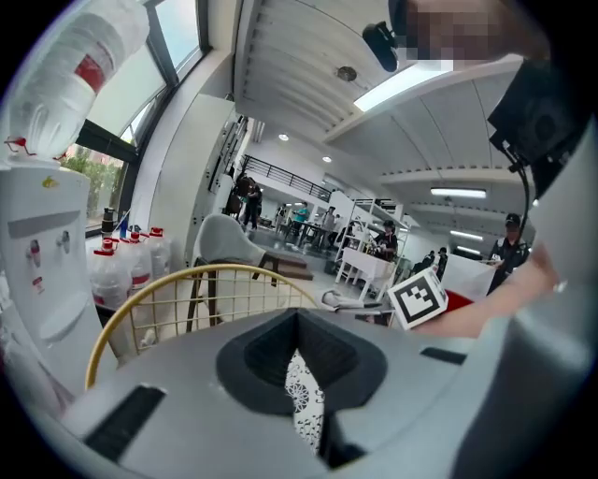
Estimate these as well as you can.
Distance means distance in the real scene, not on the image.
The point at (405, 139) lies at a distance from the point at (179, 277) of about 3.23 meters.
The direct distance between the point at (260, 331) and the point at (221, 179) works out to 2.18 meters.
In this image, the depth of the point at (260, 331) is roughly 0.07 meters.
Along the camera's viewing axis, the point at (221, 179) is 1.75 meters out.
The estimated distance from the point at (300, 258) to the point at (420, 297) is 2.89 meters.
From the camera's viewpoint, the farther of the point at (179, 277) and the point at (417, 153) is the point at (417, 153).
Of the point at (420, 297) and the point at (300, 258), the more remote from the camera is the point at (300, 258).
